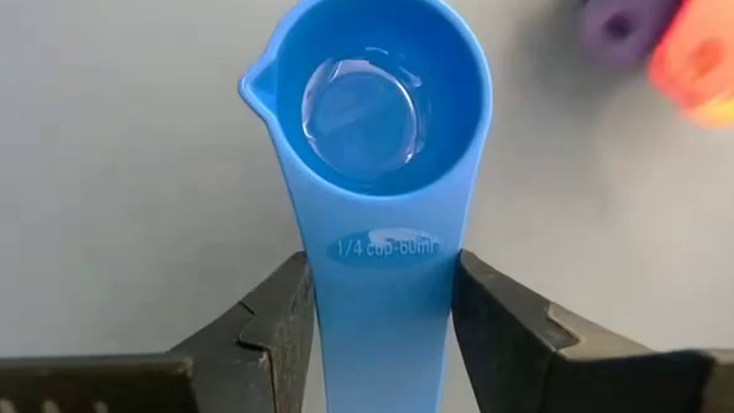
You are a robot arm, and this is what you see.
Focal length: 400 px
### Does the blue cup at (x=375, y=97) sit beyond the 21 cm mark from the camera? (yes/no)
no

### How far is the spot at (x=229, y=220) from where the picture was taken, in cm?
approx. 15.0 cm

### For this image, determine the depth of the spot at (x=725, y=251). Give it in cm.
approx. 18.7 cm

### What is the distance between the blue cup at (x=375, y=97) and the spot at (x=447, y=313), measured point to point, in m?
approx. 0.059 m

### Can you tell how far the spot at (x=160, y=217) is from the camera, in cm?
approx. 14.6 cm

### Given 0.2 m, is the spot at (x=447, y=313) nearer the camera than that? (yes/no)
yes

